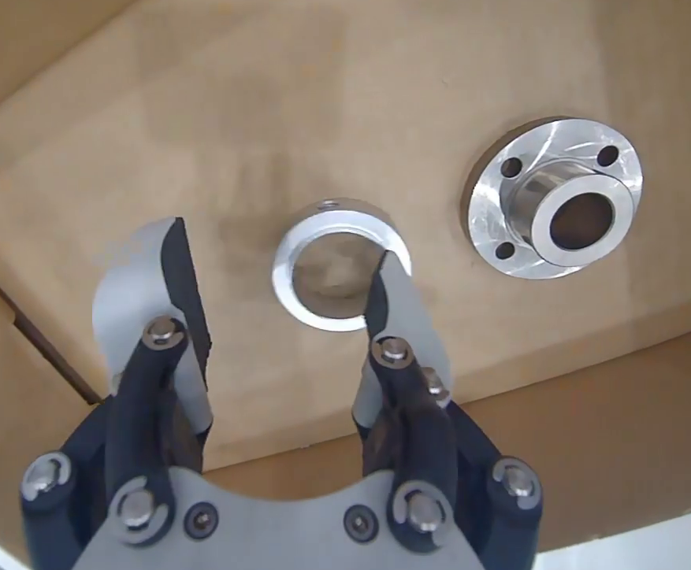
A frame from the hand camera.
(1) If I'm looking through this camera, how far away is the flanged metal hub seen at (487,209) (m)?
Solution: 0.134 m.
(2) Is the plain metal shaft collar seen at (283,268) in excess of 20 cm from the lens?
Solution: No.
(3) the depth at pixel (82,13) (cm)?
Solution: 9.2 cm.
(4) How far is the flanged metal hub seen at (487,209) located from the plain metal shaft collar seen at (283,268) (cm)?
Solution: 7.3 cm.
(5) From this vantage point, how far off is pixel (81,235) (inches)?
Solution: 5.4 in.
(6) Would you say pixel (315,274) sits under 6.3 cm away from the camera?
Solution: No.
